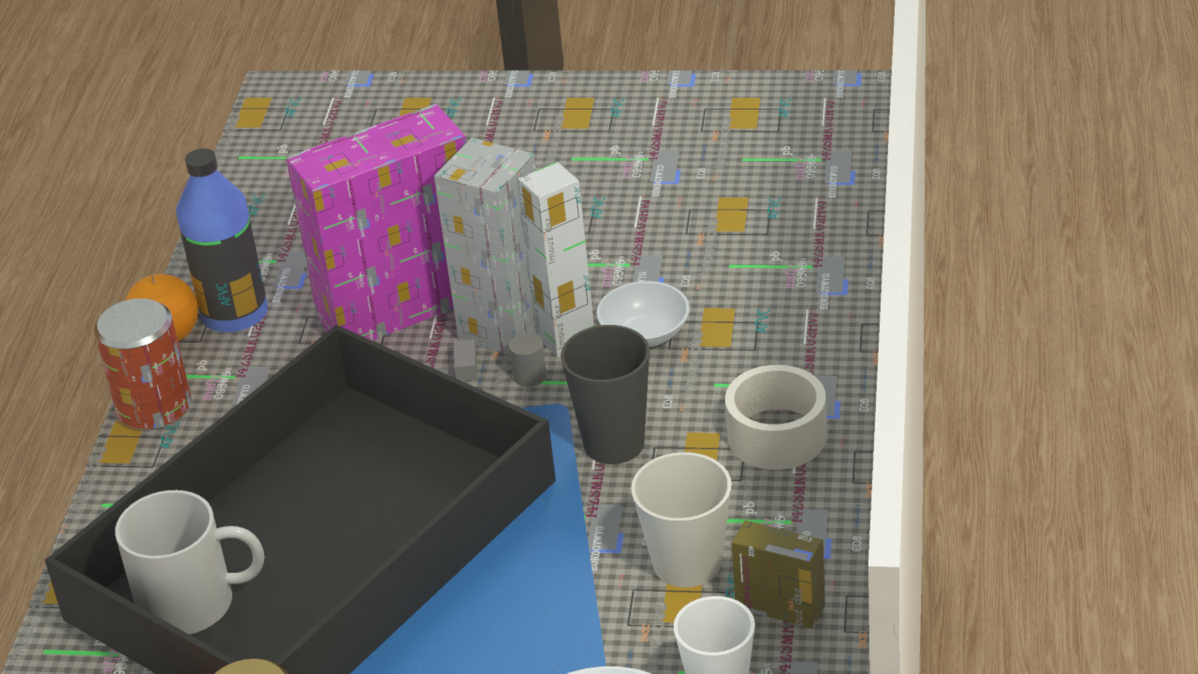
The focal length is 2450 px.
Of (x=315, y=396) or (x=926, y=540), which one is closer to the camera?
(x=315, y=396)

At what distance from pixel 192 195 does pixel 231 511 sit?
330 mm

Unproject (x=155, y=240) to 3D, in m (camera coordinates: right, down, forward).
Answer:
(-0.704, -0.154, 3.898)

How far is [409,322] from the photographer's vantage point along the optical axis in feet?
8.072

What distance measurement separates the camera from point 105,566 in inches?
86.23

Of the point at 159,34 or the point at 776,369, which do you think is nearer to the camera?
the point at 776,369

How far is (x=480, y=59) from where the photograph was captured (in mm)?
4232

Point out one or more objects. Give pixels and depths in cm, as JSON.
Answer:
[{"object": "bowl", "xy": [646, 310], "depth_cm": 244.3}, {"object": "can", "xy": [142, 363], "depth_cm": 231.5}]

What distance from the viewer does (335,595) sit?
2.170 meters

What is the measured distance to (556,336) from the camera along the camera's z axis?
2.390 meters

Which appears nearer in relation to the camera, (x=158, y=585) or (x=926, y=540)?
(x=158, y=585)

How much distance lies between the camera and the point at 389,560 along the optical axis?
209.6cm

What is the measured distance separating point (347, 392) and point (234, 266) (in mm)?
177

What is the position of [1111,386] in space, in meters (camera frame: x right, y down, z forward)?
(0.720, 0.069, 3.448)

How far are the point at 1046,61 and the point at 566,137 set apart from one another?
1613 millimetres

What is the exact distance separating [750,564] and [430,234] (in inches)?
20.90

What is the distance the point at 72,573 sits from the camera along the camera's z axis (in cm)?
211.5

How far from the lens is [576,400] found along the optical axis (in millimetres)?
2239
